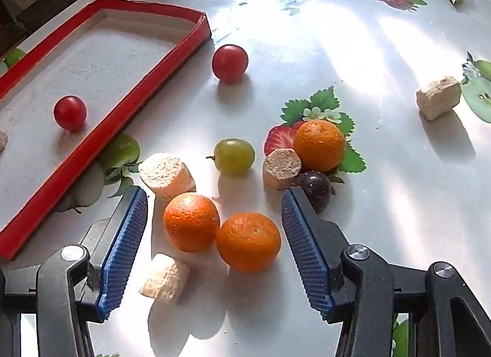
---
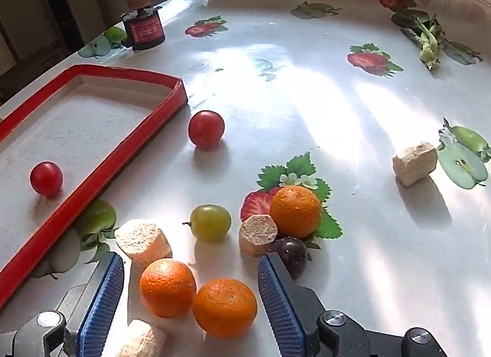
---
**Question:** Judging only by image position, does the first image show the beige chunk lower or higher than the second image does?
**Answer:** higher

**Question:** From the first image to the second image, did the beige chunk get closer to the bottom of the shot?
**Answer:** yes

